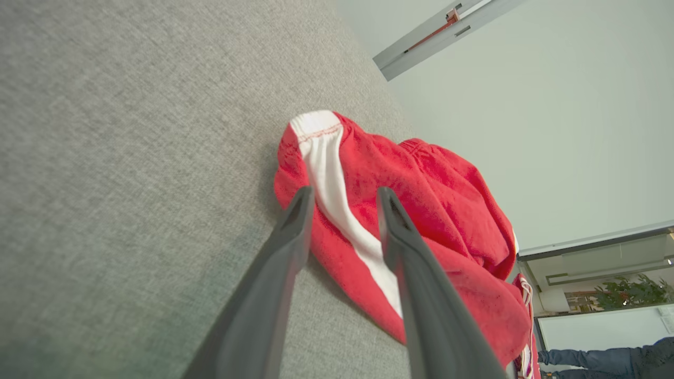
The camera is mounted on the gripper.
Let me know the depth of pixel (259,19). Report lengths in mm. I'd say 168 millimetres.
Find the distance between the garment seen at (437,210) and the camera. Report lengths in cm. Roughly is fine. I'd say 17 centimetres.
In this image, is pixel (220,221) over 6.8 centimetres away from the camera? yes
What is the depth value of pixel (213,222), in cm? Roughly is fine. I'd say 11 centimetres.
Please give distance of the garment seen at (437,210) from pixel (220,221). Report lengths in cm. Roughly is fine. roughly 13 centimetres
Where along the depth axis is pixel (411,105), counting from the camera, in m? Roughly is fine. Maybe 0.73 metres.
